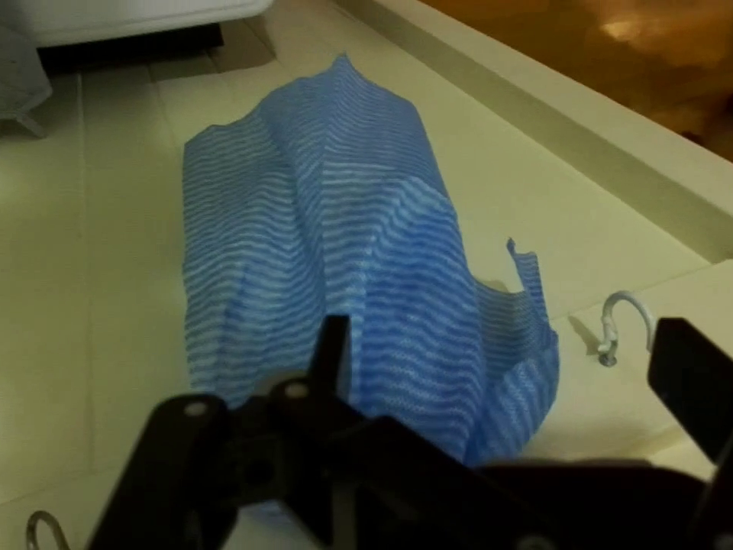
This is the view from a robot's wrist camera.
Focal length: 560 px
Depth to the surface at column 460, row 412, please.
0.225 metres
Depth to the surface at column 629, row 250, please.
0.425 metres
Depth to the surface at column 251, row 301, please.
0.292 metres
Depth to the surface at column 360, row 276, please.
0.242 metres
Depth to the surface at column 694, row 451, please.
0.290 metres
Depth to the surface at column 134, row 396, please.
0.331 metres
